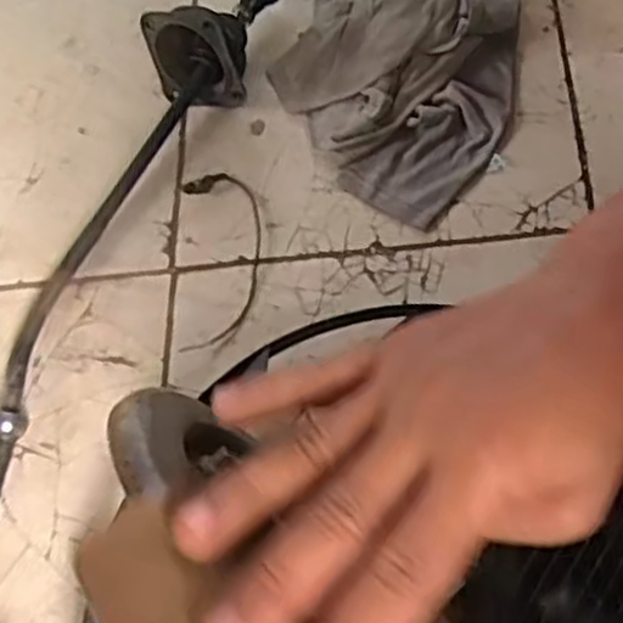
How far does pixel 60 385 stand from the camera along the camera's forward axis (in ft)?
2.60

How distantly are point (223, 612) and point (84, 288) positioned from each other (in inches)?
24.28

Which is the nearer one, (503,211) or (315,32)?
(503,211)

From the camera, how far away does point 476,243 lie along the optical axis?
2.483 ft

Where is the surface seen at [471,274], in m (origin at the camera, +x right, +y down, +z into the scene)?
(0.148, -0.034, 0.752)

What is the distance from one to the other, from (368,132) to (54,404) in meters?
0.38

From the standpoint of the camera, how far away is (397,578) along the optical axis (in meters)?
0.24

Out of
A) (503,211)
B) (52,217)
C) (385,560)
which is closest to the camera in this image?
(385,560)

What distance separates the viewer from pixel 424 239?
77.2 cm

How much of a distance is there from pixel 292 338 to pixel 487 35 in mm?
366

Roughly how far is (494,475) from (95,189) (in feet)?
2.25

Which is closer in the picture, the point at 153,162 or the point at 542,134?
the point at 542,134

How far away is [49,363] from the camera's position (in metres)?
0.80

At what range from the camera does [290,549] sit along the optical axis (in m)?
0.25

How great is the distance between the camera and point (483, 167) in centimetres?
77.4

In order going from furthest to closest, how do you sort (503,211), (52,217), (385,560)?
1. (52,217)
2. (503,211)
3. (385,560)

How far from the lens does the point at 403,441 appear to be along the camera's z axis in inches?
10.25

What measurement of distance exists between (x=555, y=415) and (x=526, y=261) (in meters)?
0.51

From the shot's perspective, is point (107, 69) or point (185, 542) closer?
point (185, 542)

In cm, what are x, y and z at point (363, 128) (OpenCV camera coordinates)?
(5.1, -18.1, 80.3)

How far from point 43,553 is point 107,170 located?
0.36 m

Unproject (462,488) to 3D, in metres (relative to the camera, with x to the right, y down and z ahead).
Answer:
(0.044, 0.051, 0.243)

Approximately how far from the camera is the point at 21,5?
959 millimetres
